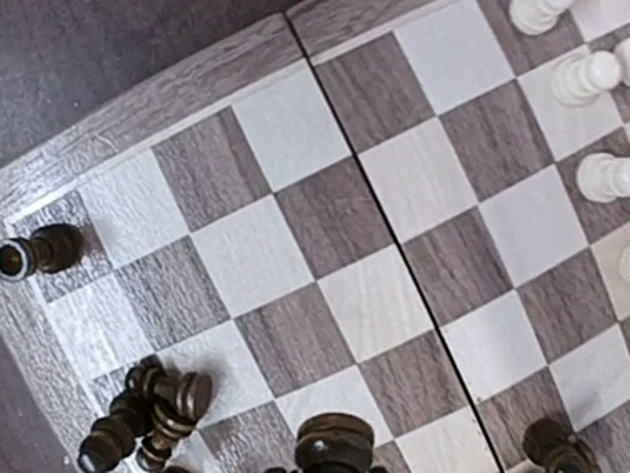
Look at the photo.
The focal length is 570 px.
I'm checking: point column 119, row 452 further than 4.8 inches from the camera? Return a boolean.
true

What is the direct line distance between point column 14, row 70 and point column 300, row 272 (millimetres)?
142 millimetres

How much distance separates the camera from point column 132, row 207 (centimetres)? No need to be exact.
Roughly 18 centimetres.

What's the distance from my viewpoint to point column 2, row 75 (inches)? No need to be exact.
Somewhere near 8 inches.

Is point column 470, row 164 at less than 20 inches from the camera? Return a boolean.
true

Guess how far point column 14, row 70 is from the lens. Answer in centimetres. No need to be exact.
20 centimetres or so.

